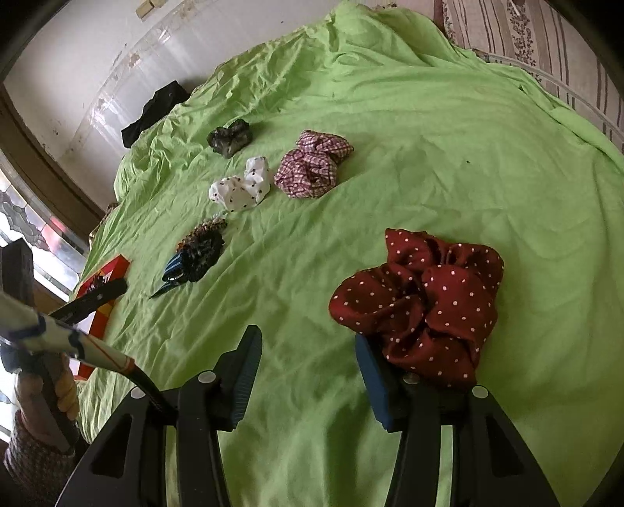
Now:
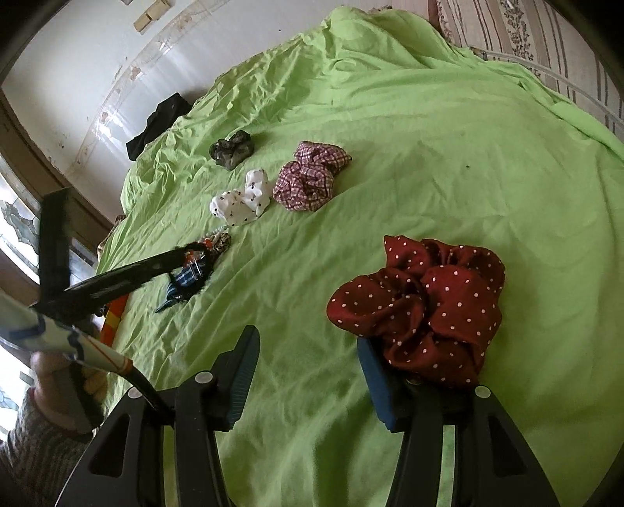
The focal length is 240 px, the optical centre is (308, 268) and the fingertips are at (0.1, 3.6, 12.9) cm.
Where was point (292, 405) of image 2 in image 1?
[298, 387]
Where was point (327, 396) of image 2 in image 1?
[335, 378]
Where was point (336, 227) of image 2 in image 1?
[339, 213]
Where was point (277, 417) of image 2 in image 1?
[282, 400]
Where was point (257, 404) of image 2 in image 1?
[261, 388]
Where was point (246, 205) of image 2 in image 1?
[246, 191]
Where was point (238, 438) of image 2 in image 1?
[241, 424]
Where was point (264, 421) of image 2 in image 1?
[269, 404]
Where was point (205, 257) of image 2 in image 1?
[203, 243]
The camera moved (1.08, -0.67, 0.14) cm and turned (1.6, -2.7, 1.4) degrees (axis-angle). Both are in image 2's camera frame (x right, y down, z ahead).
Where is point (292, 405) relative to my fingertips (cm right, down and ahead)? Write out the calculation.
Match in image 1: (298, 387)
Lens distortion: large, but it has little effect on this depth
With the camera's turn undone = (298, 387) rotated by (-1.6, 2.7, -1.4) degrees = (312, 395)
Shift in x = 312 - 292 = 20 px
Pixels from centre = 312 - 308 = 4 px
Depth = (focal length * move right - pixels from centre * move ahead) / shift = (240 * 1.08 - 4 * 0.14) / 20 = (259.2 - 0.56) / 20 = 258.64 / 20 = 12.9 cm
Right of the camera ≈ -1.0 cm
Down from the camera ≈ 8.3 cm
Offset = (right, down, depth) - fingertips = (-1.0, 8.3, 12.9) - (0.1, 3.6, 12.9) = (-1.1, 4.7, 0.0) cm
Would closing now pinch that exact spot? no
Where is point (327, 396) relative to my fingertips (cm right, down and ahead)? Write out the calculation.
Match in image 1: (335, 378)
Lens distortion: large, but it has little effect on this depth
With the camera's turn undone = (335, 378) rotated by (-1.6, 2.7, -1.4) degrees = (350, 386)
Shift in x = 350 - 327 = 23 px
Pixels from centre = 350 - 308 = 42 px
Depth = (focal length * move right - pixels from centre * move ahead) / shift = (240 * 1.08 - 42 * 0.14) / 23 = (259.2 - 5.88) / 23 = 253.32 / 23 = 11.0 cm
Right of the camera ≈ 1.0 cm
Down from the camera ≈ 6.6 cm
Offset = (right, down, depth) - fingertips = (1.0, 6.6, 11.0) - (0.1, 3.6, 12.9) = (0.9, 3.0, -1.9) cm
Would closing now pinch that exact spot? no
